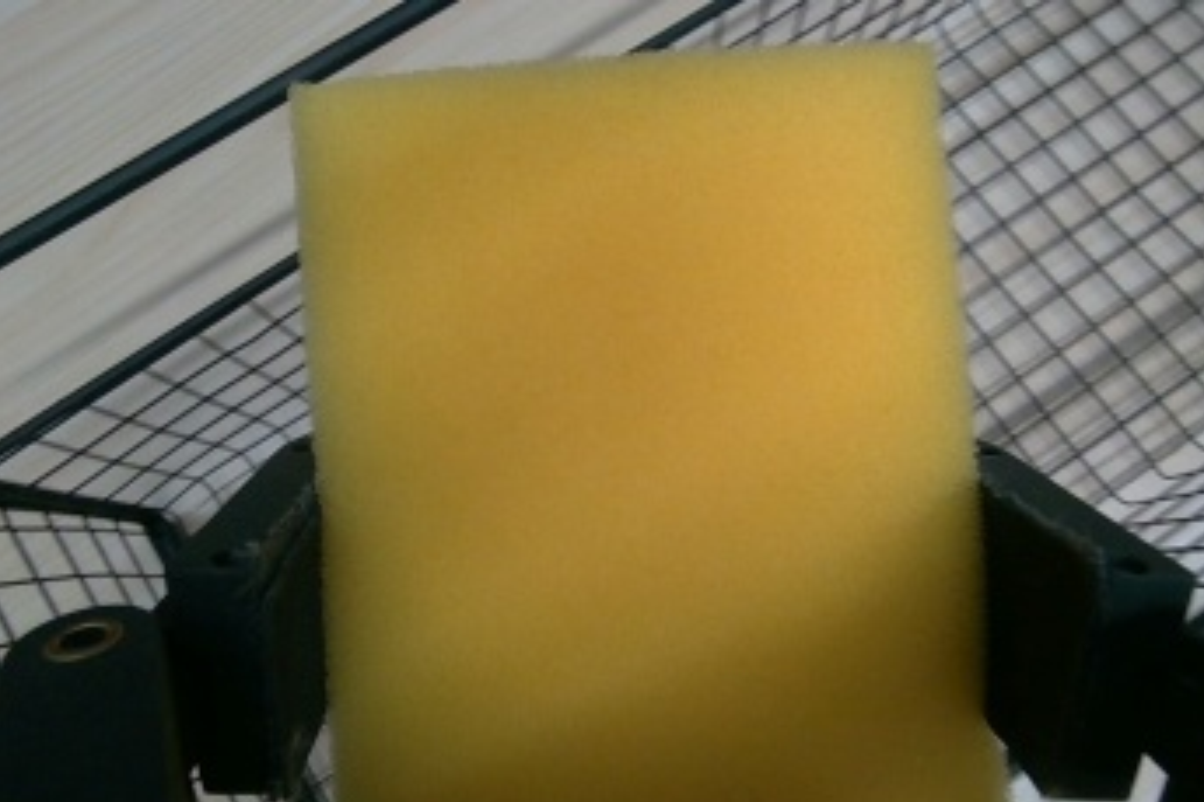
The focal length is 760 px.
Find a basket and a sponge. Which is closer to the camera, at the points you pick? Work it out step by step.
Basket: at (1121, 264), depth ≈ 21.7 cm
Sponge: at (638, 436), depth ≈ 7.6 cm
Compare the depths: 7.6 < 21.7
Closer to the camera: sponge
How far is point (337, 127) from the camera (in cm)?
7.5
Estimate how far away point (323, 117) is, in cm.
7.5
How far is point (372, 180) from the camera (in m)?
0.07
